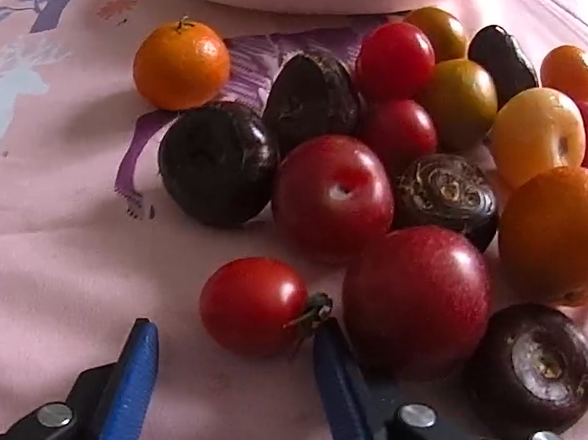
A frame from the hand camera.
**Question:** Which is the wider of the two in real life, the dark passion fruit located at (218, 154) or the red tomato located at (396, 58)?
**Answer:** the dark passion fruit

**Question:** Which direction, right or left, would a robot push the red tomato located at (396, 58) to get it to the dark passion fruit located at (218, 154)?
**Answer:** left

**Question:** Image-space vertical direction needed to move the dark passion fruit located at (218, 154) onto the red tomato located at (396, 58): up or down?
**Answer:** up

